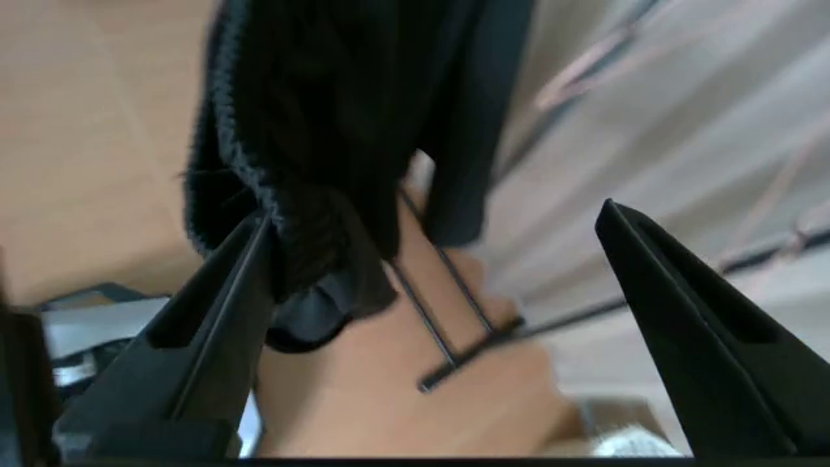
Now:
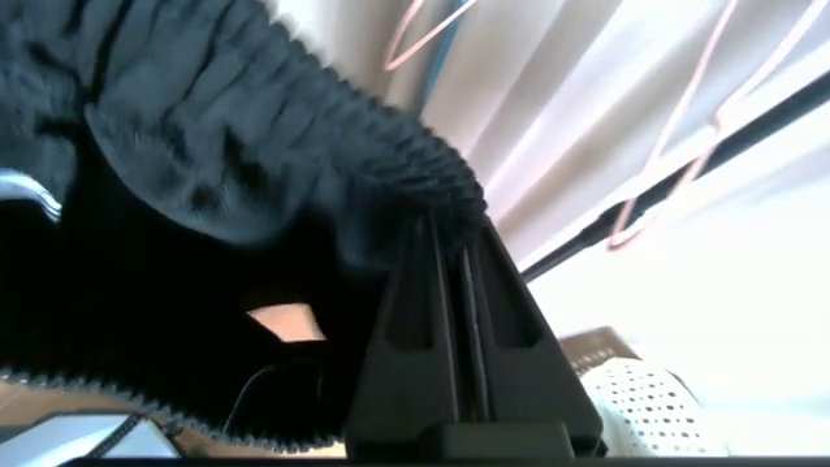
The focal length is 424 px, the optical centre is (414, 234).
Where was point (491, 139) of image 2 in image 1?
[593, 184]
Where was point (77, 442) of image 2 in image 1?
hidden
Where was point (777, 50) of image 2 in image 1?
out of view
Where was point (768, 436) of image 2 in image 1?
out of view
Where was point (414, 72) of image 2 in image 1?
[543, 105]
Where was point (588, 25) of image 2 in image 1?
[717, 107]
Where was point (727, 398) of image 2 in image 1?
out of view
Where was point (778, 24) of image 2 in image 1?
out of view
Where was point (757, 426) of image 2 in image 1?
out of view
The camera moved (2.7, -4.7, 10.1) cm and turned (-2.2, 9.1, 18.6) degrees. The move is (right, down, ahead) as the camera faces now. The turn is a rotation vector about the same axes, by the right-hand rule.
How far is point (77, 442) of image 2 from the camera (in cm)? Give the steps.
Same point in image 1: hidden, so can't triangulate
Estimated depth ≈ 75.1 cm
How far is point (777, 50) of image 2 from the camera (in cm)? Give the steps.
Same point in image 1: out of view, so can't triangulate
Estimated depth ≈ 46.3 cm
